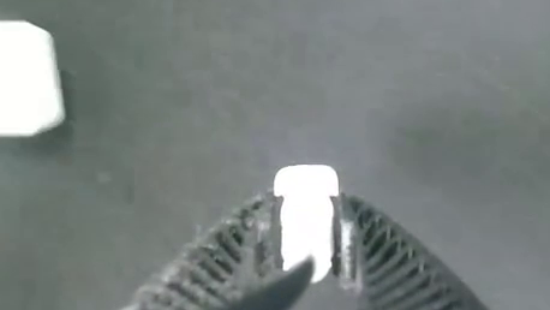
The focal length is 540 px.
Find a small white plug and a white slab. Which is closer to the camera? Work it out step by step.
Small white plug: pixel (305, 192), depth ≈ 12.6 cm
White slab: pixel (4, 79), depth ≈ 16.8 cm
Depths: 12.6 < 16.8
Closer to the camera: small white plug
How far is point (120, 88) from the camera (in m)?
0.172
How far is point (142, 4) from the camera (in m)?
0.165
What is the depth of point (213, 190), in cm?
18.1
